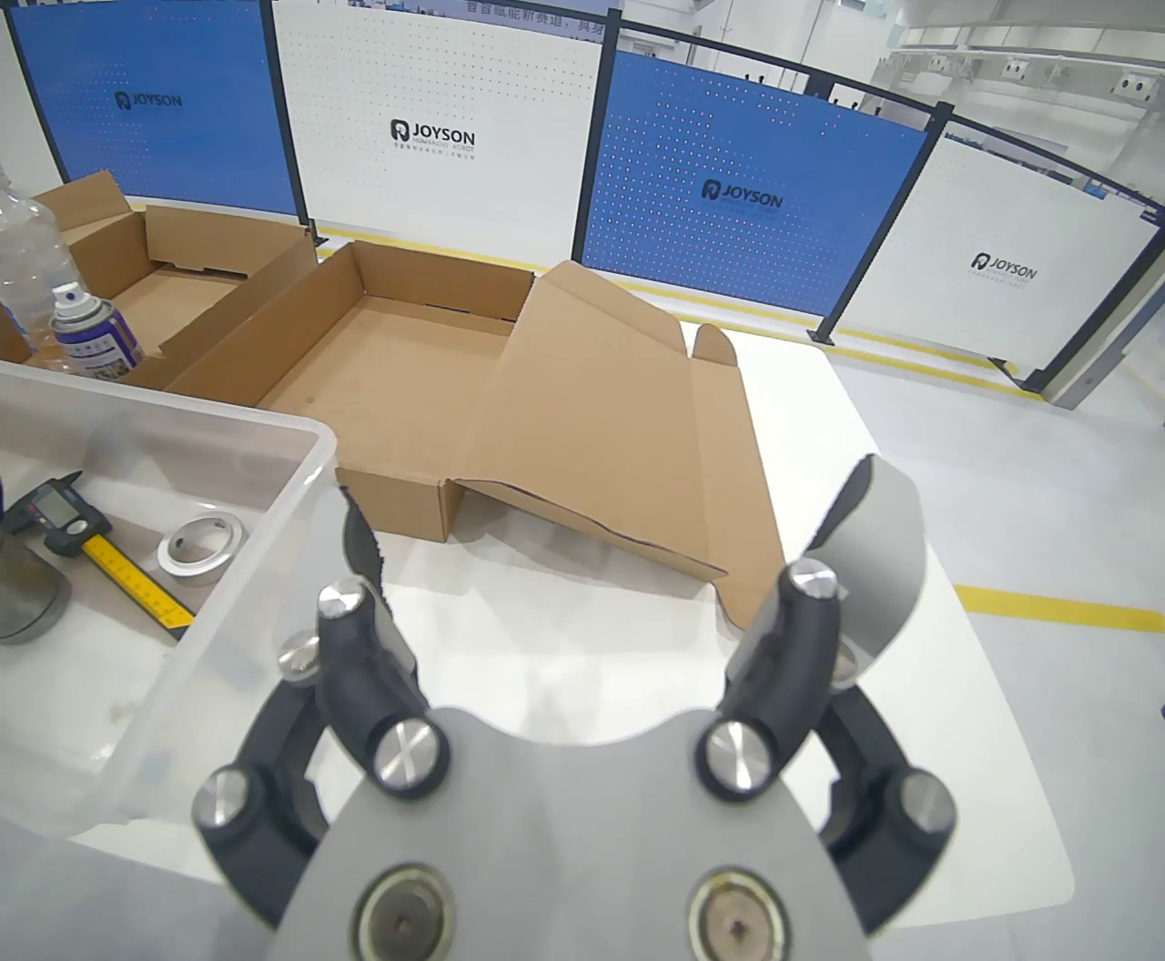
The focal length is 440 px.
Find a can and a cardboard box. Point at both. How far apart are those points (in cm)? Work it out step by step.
Can: at (111, 351), depth ≈ 29.4 cm
Cardboard box: at (580, 415), depth ≈ 36.0 cm
Gap across the image ≈ 34.8 cm
Depth gap = 36.0 − 29.4 = 6.6 cm
Straight-line distance = √(gap across the image² + depth gap²) = √(34.8² + 6.6²) = 35.4 cm
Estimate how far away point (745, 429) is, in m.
0.454
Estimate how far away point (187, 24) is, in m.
1.696
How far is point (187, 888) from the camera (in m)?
0.170
